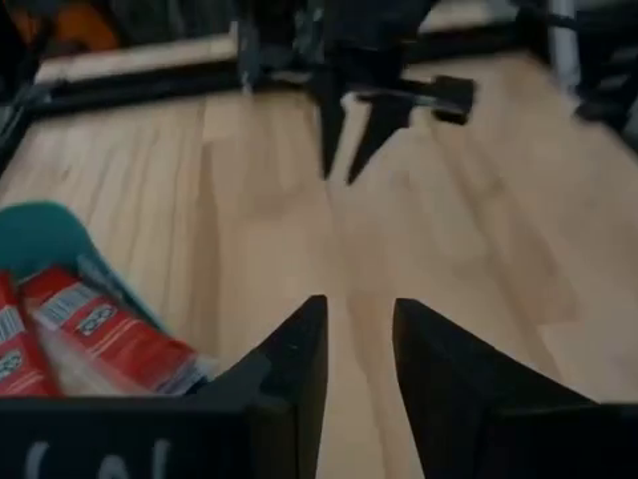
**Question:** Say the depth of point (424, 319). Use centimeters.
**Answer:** 8.9 centimeters

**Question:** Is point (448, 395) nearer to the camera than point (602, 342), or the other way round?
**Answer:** point (448, 395)

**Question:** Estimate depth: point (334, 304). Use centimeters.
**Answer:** 35.1 centimeters

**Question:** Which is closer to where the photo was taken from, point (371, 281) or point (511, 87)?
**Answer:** point (371, 281)

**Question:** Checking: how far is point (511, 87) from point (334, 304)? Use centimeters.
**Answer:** 39.5 centimeters

